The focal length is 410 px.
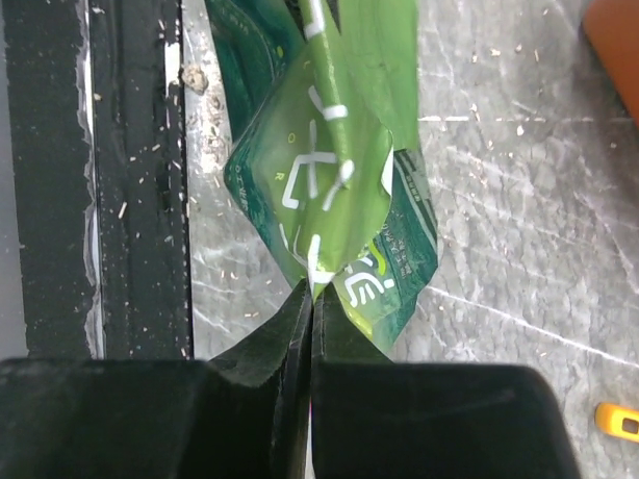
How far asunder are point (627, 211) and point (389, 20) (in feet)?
0.904

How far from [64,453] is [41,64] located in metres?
0.341

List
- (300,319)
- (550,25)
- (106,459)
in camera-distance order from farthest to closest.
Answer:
(550,25) → (300,319) → (106,459)

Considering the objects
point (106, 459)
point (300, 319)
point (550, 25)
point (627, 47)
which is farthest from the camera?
point (550, 25)

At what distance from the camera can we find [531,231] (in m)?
0.317

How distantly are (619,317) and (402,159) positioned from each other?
0.925 feet

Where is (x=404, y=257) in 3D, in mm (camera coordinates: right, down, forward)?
(36, 8, 173)

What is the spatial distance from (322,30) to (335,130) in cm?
2.6

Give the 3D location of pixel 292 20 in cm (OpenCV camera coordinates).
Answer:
(-0.9, -7.7, 14.4)

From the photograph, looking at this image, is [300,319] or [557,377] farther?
[557,377]

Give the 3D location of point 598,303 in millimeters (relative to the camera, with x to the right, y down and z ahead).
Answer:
(227, 52, 323)

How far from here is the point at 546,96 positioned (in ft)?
1.026

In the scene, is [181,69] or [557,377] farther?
[557,377]

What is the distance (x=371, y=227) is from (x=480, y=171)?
21.7 cm

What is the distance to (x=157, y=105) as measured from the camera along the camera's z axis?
0.297 meters

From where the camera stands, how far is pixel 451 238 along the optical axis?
314 millimetres

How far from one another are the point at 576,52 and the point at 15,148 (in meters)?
0.423

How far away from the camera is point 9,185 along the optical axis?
29.1cm

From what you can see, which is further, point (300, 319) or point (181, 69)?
point (181, 69)

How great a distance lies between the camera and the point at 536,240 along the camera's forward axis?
318mm

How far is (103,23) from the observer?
11.41 inches

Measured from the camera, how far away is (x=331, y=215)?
11.7 centimetres

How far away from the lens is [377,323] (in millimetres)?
166
